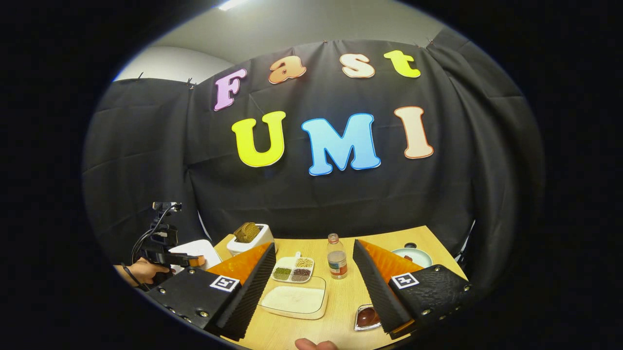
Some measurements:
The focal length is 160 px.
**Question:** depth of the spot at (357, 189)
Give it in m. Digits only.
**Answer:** 0.721

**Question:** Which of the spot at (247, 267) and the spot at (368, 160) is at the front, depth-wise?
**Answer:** spot at (247, 267)

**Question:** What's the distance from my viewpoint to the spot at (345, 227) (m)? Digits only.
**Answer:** 0.761

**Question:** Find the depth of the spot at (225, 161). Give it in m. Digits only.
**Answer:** 0.800

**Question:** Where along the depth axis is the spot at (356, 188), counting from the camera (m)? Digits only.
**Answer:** 0.721

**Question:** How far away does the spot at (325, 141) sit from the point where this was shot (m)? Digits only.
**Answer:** 0.713

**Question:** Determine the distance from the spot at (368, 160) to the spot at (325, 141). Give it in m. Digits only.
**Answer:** 0.225

